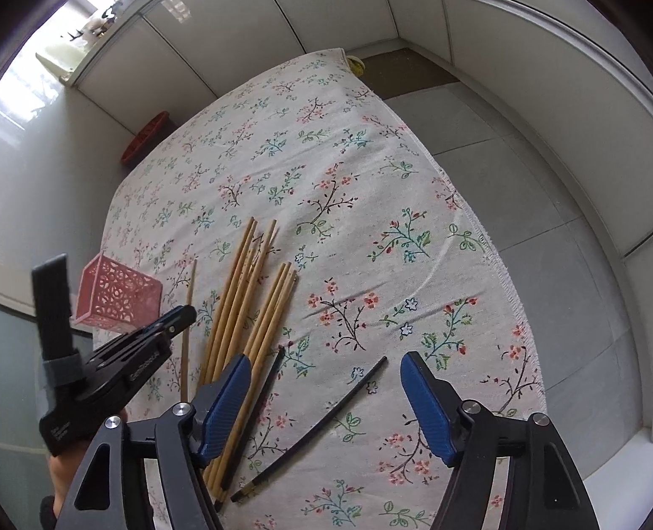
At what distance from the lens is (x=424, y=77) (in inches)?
28.04

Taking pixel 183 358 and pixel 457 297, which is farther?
pixel 183 358

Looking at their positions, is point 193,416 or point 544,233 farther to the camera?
point 544,233

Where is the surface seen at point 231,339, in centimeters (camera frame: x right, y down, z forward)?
(-8.3, 6.4, 21.0)

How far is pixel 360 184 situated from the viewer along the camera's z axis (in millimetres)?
227

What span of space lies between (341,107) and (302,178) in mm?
118

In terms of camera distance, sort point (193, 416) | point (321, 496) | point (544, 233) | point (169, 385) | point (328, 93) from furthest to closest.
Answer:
point (544, 233), point (328, 93), point (169, 385), point (321, 496), point (193, 416)

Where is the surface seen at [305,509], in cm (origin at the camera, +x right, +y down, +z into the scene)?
(-1.7, 19.2, 13.6)

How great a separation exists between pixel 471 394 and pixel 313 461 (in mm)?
124

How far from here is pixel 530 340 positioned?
133 millimetres

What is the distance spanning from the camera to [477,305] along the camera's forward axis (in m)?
0.155

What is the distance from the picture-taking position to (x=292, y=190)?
0.850 feet

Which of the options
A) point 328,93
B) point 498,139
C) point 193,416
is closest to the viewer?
point 193,416

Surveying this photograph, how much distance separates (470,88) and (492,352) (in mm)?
906

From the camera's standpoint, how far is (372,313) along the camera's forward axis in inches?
7.17

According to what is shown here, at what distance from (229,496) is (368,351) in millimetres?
196

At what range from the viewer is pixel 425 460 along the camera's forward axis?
0.420 feet

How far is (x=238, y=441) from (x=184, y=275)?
7.72 inches

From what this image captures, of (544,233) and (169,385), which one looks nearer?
(169,385)

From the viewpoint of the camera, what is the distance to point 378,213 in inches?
8.25

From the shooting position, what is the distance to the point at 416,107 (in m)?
0.661

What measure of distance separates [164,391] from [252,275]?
0.178 meters

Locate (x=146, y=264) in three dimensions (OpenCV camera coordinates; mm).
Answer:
(-264, -7, 316)
